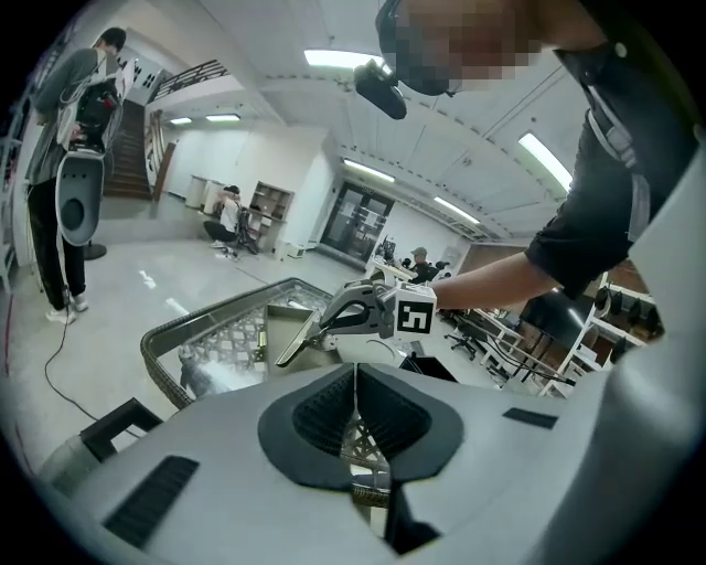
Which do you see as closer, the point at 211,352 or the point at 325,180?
the point at 211,352

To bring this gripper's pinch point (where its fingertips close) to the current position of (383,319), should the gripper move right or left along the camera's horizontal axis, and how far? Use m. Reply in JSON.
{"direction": "right", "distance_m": 0.042}

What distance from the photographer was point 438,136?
6.058 feet

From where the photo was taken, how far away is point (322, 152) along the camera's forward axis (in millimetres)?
2895

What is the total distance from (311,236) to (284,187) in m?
1.785

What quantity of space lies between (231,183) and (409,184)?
4222mm

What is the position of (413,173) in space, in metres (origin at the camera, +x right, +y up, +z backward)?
(1.377, 2.477, -3.348)

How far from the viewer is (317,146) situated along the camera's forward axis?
2.707 m

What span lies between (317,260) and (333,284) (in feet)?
4.383

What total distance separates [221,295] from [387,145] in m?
3.593

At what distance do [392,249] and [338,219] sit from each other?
228.8 centimetres

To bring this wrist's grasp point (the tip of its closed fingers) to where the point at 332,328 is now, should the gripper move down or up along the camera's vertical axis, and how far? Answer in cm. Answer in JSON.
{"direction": "down", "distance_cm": 3.0}

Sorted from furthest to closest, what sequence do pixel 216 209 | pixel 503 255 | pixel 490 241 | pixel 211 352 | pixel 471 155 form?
pixel 490 241
pixel 503 255
pixel 216 209
pixel 471 155
pixel 211 352

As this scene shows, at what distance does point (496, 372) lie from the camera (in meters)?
2.054

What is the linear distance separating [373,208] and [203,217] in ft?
13.861

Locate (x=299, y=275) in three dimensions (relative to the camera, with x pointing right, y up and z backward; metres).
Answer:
(-0.913, 0.094, -2.746)

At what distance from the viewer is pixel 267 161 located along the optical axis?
2.823 metres

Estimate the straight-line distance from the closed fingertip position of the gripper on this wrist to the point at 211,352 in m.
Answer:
0.310

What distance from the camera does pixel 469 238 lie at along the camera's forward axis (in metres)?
4.448

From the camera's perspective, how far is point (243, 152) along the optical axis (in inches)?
110.57

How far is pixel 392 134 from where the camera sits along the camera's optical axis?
7.414ft

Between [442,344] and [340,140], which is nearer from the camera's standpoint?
[442,344]

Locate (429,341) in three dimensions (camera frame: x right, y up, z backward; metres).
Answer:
(1.179, -0.941, -2.369)

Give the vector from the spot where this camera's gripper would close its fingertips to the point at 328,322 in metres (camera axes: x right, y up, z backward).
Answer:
(-0.052, -0.020, -0.174)

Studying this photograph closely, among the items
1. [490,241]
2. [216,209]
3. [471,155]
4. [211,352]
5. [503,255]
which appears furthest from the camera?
[490,241]

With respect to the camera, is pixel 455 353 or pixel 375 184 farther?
pixel 375 184

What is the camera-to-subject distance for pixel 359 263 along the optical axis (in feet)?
16.328
